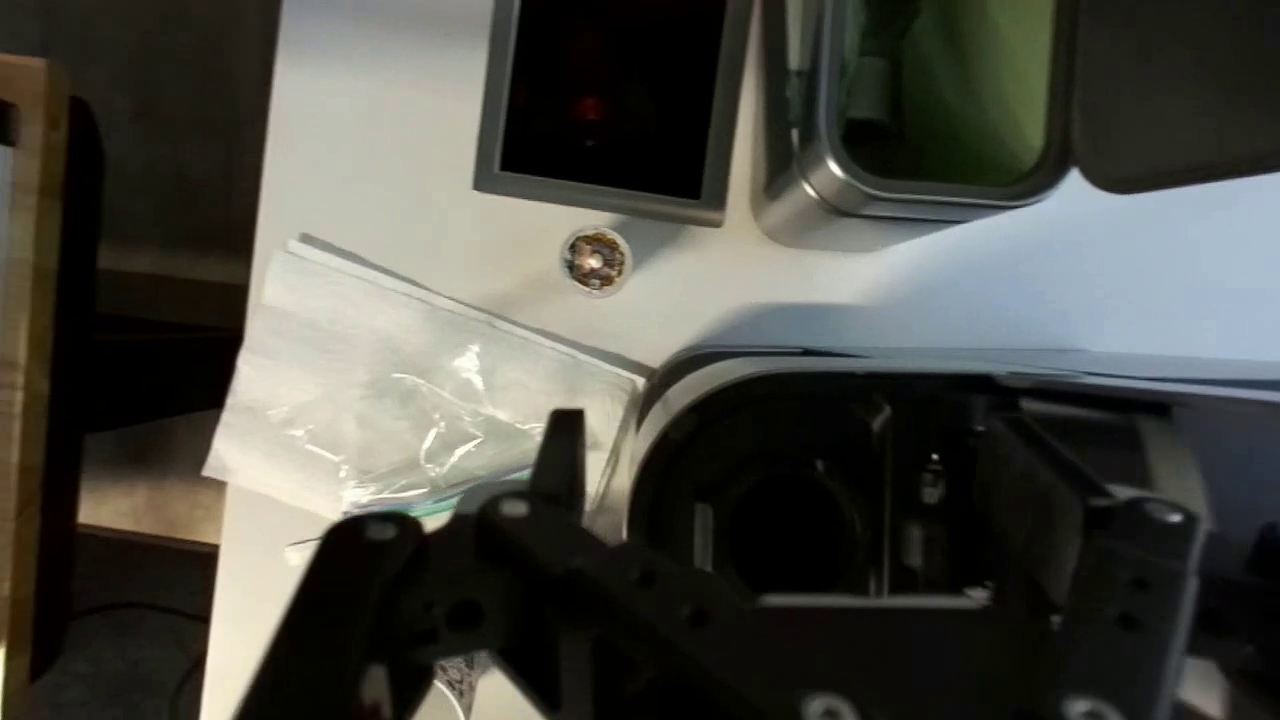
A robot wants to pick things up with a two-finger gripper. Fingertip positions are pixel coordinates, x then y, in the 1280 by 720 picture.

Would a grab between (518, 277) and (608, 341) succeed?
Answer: No

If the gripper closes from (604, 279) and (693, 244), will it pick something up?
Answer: No

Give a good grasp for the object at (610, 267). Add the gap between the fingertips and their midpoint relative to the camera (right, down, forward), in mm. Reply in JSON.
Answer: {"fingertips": [[553, 284], [641, 247]], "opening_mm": 70, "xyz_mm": [-35, -71, 539]}

